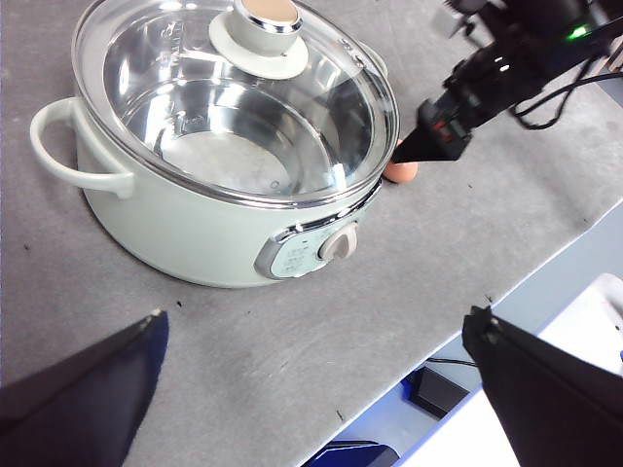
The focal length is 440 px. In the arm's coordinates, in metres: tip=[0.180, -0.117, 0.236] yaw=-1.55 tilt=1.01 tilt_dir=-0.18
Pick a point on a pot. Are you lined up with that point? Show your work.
Pot: at (219, 165)
Spot straight below the gripper: (220, 456)
Gap right in the picture ≈ -0.036 m
Gap up in the picture ≈ 0.253 m
Picture right, in the arm's axes = (cos(yaw), sin(yaw)) = (cos(-1.55), sin(-1.55)) = (0.021, -1.000)
Picture up, in the arm's axes = (-sin(yaw), cos(yaw)) = (1.000, 0.021)
Move = gap right × picture right + gap up × picture up = -0.036 × (0.021, -1.000) + 0.253 × (1.000, 0.021) = (0.252, 0.041) m
New position = tip + move = (0.180, -0.117) + (0.252, 0.041) = (0.432, -0.076) m
Length of the move = √(0.252² + 0.041²) = 0.255 m
Lined up (within 0.02 m)? 0.255 ≥ 0.02, so no
